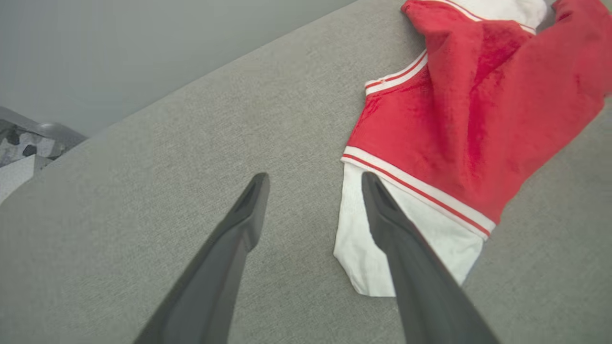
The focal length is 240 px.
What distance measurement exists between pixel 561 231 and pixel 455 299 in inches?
10.16

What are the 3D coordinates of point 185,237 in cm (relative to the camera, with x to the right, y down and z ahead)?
(-11.7, 7.1, 22.5)

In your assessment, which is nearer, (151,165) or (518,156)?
(518,156)

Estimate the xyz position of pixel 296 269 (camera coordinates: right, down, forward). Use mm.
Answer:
(-9, 94, 208)

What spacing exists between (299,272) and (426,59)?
0.276 metres

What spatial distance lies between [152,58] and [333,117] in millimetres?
412

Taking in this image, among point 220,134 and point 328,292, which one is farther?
point 220,134

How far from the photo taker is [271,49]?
32.1 centimetres

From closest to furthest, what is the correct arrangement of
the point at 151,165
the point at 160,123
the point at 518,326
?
the point at 518,326 < the point at 151,165 < the point at 160,123

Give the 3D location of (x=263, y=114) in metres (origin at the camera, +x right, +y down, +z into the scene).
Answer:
(-0.049, -0.057, 0.269)

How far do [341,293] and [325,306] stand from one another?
1.7cm

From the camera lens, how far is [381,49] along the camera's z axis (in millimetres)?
294

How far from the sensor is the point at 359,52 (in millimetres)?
295

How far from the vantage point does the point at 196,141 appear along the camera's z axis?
0.869ft

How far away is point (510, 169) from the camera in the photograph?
206mm

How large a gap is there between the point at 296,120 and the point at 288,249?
0.137 meters

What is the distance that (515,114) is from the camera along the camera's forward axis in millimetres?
222

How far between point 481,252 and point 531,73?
184mm

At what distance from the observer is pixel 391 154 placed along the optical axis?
0.230 meters

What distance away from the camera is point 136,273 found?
0.218m

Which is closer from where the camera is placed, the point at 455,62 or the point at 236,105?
the point at 455,62

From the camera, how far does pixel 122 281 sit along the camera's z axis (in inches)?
8.52

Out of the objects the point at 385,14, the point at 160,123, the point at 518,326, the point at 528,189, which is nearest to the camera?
the point at 518,326
